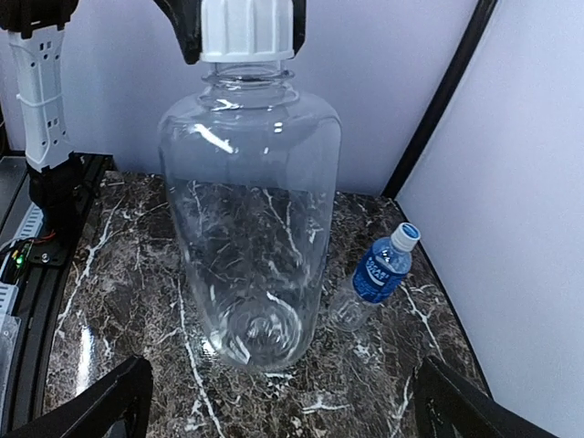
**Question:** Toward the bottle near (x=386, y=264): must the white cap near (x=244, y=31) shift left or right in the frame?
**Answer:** Right

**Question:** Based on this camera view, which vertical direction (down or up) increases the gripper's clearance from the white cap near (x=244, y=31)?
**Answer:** Down

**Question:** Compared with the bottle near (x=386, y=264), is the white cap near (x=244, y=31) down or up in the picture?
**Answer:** Up

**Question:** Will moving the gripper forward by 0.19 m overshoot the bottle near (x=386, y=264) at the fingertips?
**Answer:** No

